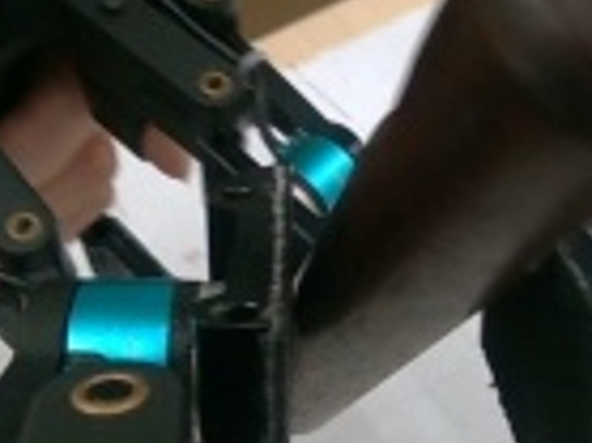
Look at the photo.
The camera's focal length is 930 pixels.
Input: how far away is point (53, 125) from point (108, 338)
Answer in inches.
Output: Straight line: 5 in.
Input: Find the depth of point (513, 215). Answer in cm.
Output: Depth: 7 cm.
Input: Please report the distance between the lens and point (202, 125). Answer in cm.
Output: Somewhere near 17 cm.
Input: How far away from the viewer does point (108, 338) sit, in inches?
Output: Close to 3 in.
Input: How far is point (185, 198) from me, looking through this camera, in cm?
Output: It's 46 cm away.
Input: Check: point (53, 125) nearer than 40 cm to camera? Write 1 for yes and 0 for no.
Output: 1
